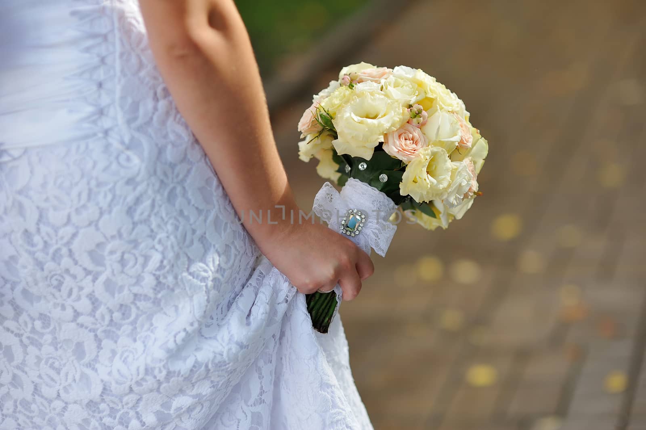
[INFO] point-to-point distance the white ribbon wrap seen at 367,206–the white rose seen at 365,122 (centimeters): 9.1
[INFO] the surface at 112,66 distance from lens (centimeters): 85.9
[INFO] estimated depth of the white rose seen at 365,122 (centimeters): 92.8
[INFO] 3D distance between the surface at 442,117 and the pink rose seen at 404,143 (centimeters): 5.1
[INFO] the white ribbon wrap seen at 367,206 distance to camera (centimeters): 97.4
